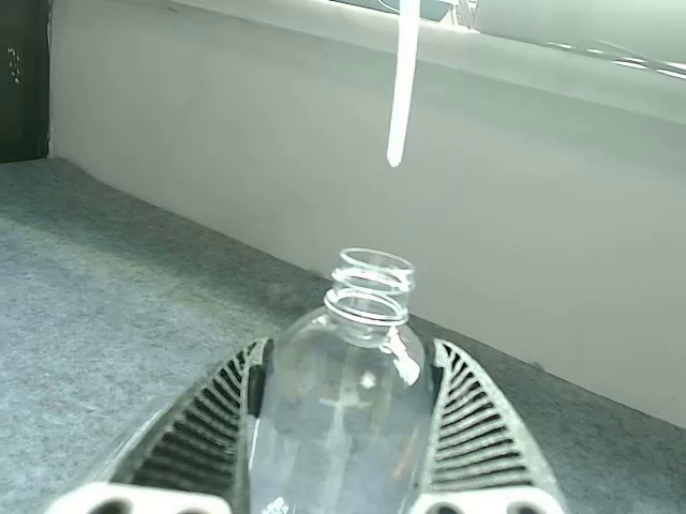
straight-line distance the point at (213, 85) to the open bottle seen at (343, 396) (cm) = 51.3
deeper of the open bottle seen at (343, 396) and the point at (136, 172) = point at (136, 172)
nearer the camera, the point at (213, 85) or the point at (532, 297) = point at (532, 297)
